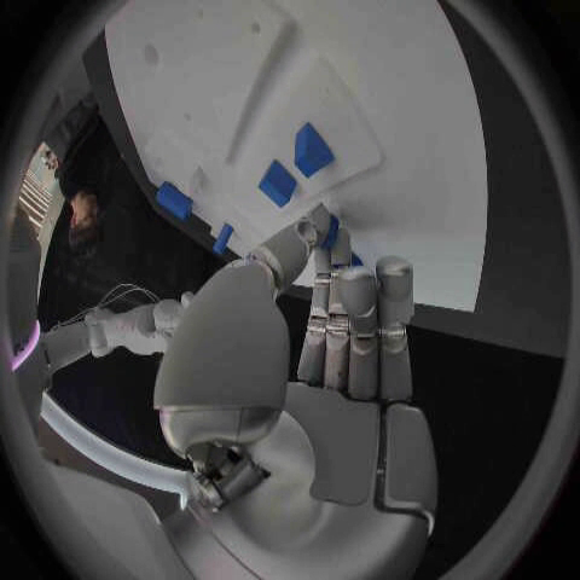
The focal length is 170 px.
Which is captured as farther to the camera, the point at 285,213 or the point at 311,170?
the point at 285,213

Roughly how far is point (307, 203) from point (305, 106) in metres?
0.075

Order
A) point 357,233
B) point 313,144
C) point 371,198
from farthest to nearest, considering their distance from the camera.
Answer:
1. point 357,233
2. point 371,198
3. point 313,144

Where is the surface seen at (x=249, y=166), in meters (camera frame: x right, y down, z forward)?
(-0.034, -0.079, 0.114)

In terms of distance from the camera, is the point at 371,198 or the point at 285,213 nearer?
the point at 371,198

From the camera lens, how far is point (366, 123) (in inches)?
2.42

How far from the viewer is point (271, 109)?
0.074 meters

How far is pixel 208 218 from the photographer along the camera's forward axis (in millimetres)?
278

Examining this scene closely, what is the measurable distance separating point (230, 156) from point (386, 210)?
0.417 ft

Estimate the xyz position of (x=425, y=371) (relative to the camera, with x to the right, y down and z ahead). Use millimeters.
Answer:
(265, 129, 244)

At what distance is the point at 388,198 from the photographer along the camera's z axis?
0.091 m

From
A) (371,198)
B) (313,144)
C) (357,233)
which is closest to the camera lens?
(313,144)

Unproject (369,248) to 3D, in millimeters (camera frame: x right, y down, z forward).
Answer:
(73, -32, 144)

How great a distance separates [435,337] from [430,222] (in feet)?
0.988

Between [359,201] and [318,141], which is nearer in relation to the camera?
[318,141]

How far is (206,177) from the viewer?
0.531 feet

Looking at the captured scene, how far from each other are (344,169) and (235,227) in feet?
0.600

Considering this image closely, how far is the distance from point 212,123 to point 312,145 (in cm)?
8.2

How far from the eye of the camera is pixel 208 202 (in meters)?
0.222

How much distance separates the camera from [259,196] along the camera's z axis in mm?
150

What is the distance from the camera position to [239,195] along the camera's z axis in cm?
16.7

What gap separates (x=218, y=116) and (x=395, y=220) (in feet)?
0.454

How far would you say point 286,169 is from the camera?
0.101 m
